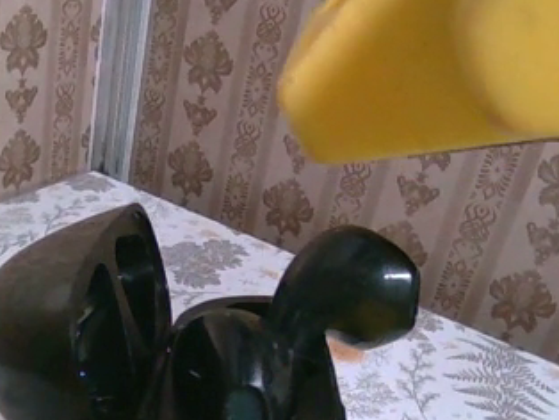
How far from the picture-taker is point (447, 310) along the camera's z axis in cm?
78.0

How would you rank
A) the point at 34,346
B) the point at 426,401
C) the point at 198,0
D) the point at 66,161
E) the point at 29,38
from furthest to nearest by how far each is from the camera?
the point at 66,161 → the point at 198,0 → the point at 29,38 → the point at 426,401 → the point at 34,346

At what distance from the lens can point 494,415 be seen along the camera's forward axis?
0.573 m

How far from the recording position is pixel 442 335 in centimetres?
67.8

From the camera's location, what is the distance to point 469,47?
70 millimetres

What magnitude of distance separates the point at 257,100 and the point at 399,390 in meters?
0.390

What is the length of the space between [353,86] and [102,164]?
83.8 centimetres

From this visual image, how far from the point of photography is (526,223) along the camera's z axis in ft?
2.359

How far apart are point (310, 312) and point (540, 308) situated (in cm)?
70.9

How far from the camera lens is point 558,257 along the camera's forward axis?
71.4cm

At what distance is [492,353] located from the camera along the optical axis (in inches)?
26.34

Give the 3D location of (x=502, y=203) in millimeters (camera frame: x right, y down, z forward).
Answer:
(227, -5, 725)

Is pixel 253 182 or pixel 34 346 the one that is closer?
pixel 34 346

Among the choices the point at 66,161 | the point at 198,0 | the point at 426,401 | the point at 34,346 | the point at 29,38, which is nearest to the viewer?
the point at 34,346

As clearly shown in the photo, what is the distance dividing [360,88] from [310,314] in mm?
49

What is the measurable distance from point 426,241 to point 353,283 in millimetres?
706

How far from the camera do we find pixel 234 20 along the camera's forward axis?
0.807 meters

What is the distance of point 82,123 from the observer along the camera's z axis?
0.879 meters

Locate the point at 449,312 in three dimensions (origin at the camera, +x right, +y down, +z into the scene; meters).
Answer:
(0.189, 0.115, 0.780)

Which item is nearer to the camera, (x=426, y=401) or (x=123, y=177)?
(x=426, y=401)

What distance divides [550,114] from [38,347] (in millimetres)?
60

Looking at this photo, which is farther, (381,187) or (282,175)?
(282,175)

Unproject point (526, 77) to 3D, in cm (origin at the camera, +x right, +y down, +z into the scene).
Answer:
(2.3, -1.2, 6.8)
